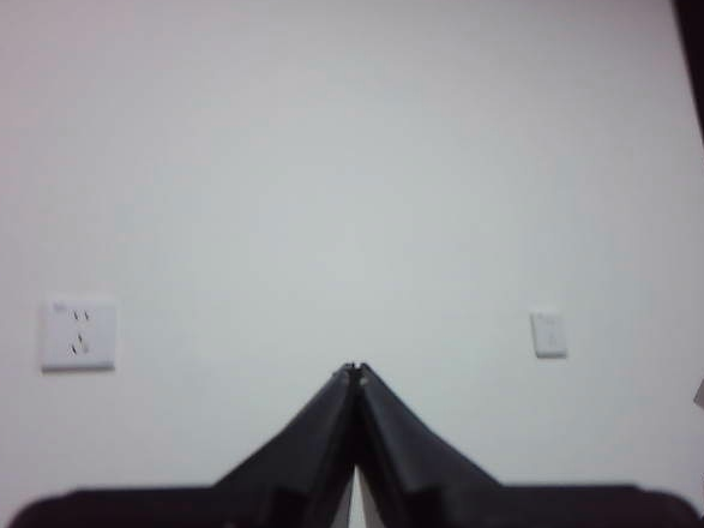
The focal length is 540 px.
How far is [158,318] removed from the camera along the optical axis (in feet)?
2.397

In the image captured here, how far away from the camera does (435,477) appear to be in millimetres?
79

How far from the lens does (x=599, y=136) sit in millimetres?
1110

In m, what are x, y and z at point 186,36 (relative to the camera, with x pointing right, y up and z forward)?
(-0.255, 0.350, 0.849)

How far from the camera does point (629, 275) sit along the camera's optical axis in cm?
104.7

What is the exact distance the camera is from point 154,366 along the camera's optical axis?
71.4 cm

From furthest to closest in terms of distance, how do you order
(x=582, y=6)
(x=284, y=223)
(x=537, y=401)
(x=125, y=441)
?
1. (x=582, y=6)
2. (x=537, y=401)
3. (x=284, y=223)
4. (x=125, y=441)

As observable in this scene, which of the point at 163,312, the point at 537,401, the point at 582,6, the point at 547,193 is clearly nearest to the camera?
the point at 163,312

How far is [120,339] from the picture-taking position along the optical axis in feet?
2.312

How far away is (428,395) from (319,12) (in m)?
0.676

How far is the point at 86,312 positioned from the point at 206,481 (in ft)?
0.863

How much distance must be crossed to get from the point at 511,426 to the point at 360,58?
2.227ft

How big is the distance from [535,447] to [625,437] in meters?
0.188

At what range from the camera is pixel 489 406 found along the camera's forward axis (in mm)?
886

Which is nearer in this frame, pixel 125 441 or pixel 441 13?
pixel 125 441

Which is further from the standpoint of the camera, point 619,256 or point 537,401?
point 619,256

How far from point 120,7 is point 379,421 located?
89.9cm

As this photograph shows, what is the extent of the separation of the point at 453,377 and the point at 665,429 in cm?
43.1

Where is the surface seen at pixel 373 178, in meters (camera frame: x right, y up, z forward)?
(0.036, 0.144, 0.916)

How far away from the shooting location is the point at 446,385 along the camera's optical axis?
870mm

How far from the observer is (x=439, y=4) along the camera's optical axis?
1056 mm

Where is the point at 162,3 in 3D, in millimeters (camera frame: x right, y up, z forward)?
(-291, 401, 848)

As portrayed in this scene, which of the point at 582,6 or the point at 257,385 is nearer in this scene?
the point at 257,385
